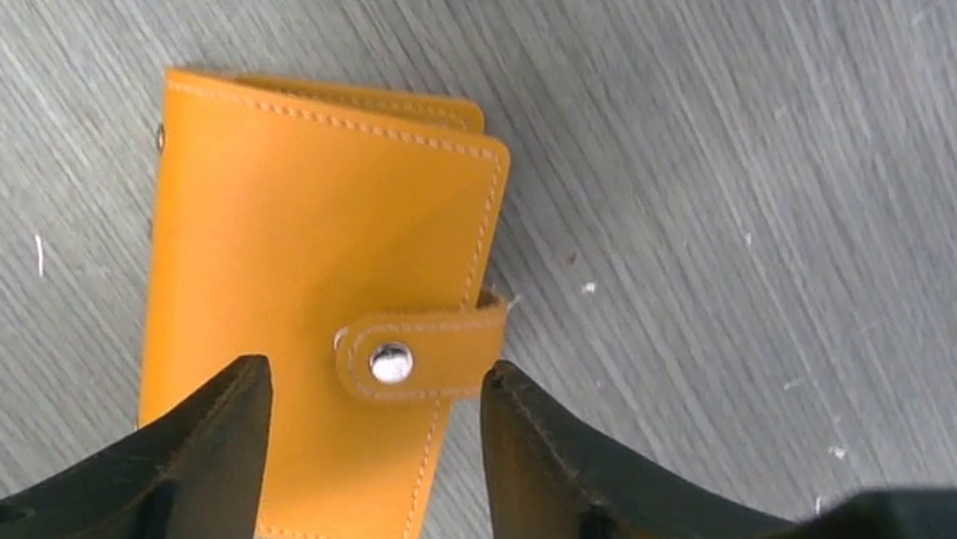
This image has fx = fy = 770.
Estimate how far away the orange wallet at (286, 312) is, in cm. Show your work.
Actual size ≈ 8.1 cm
Edges: (148, 300), (503, 332)
Size in the image = √((503 - 148)² + (332 - 300)²) = 356 px
Depth = focal length · actual size / size in the image = 770 · 8.1 / 356 = 17.5 cm
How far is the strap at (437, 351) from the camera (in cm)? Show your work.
Actual size ≈ 3.8 cm
Edges: (339, 373), (502, 338)
Size in the image = √((502 - 339)² + (373 - 338)²) = 167 px
Depth = focal length · actual size / size in the image = 770 · 3.8 / 167 = 17.5 cm
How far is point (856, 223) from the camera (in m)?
0.192
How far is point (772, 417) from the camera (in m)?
0.206
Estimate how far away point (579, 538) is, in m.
0.070
